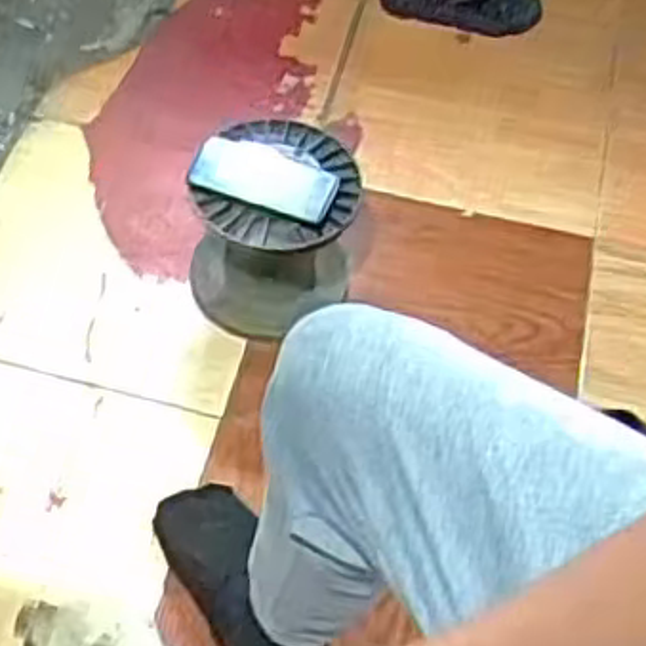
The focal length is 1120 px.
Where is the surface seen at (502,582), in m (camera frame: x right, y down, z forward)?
(0.099, 0.144, 0.642)

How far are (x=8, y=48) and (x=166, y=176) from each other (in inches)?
13.14

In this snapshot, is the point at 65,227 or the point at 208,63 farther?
the point at 208,63

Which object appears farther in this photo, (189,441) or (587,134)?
(587,134)

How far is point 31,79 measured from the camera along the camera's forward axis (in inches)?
63.21

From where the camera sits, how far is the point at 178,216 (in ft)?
4.832

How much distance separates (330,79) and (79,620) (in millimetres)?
836

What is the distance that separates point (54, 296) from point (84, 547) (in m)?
0.338

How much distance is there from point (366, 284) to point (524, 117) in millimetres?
353

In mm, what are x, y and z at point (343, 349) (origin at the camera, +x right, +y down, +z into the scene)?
(13, 17, 734)

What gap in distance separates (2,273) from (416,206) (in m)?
0.543

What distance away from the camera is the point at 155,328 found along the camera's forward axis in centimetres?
136.0

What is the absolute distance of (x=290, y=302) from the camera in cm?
139.4

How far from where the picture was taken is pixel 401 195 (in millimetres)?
1499

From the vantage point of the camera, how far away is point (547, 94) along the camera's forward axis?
5.209 ft

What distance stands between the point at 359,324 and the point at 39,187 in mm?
877

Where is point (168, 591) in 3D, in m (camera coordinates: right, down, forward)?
(-0.162, 0.280, 1.189)

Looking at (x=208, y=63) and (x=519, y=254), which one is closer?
(x=519, y=254)

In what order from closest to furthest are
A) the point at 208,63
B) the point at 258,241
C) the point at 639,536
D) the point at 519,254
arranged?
1. the point at 639,536
2. the point at 258,241
3. the point at 519,254
4. the point at 208,63

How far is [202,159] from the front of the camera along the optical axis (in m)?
1.229

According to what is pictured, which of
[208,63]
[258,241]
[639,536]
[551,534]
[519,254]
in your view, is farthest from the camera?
[208,63]

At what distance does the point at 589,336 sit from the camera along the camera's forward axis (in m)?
1.374

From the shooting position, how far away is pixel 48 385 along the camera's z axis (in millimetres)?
1307
